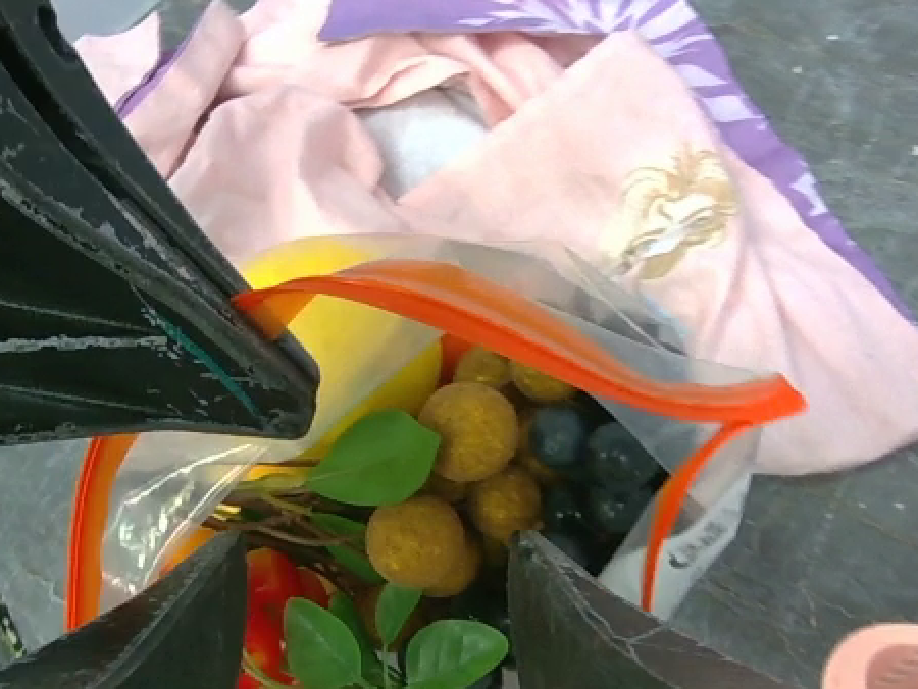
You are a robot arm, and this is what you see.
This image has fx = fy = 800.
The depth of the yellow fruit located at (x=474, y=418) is 21.0 centimetres.
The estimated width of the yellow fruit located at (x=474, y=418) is 2.0 centimetres.
